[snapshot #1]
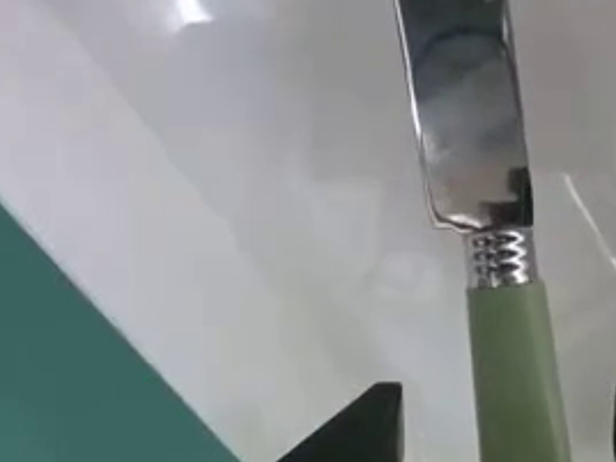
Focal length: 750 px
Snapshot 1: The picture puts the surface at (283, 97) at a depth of seventeen centimetres.
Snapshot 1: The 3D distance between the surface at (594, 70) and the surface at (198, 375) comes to twelve centimetres.
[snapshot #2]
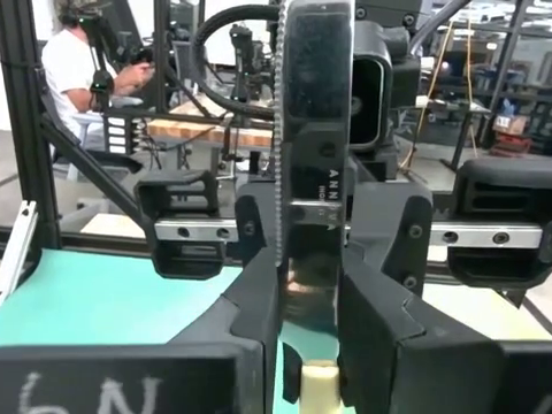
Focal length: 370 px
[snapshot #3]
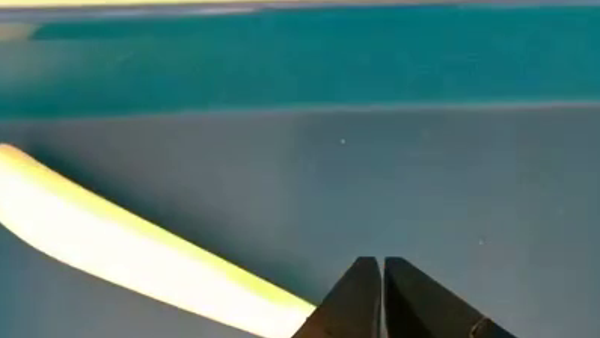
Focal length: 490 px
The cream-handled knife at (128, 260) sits fourteen centimetres from the camera.
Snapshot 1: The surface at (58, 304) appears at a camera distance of nineteen centimetres.
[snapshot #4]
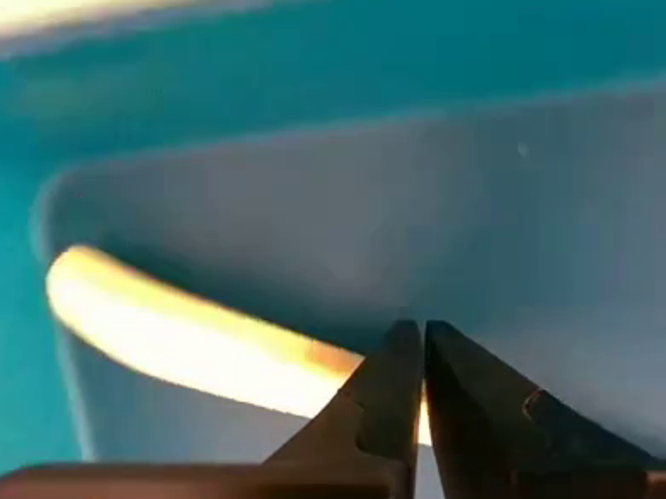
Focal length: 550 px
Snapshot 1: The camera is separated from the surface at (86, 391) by twenty centimetres.
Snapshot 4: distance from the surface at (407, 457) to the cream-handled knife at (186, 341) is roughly eight centimetres
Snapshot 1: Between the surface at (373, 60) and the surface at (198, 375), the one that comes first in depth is the surface at (373, 60).
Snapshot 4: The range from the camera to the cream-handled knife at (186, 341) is thirteen centimetres.
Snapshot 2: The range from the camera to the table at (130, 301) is fifty-two centimetres.
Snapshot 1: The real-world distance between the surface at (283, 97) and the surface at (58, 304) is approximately seven centimetres.
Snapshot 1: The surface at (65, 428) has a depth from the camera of twenty centimetres.
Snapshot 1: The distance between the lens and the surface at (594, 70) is sixteen centimetres.
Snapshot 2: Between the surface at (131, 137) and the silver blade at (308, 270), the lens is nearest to the silver blade at (308, 270).
